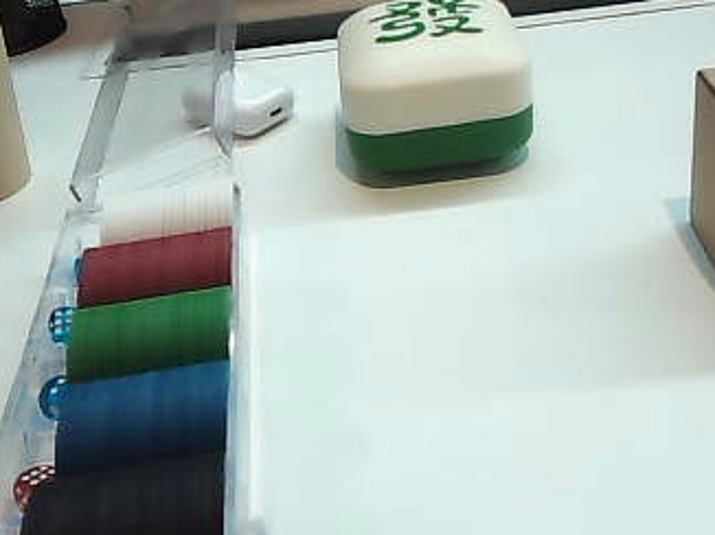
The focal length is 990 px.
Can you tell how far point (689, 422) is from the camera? 314 millimeters
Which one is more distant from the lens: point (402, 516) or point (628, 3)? Point (628, 3)
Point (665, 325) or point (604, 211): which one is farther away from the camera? Point (604, 211)
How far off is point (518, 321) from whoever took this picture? 365 millimeters
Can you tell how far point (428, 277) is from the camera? 396 millimeters
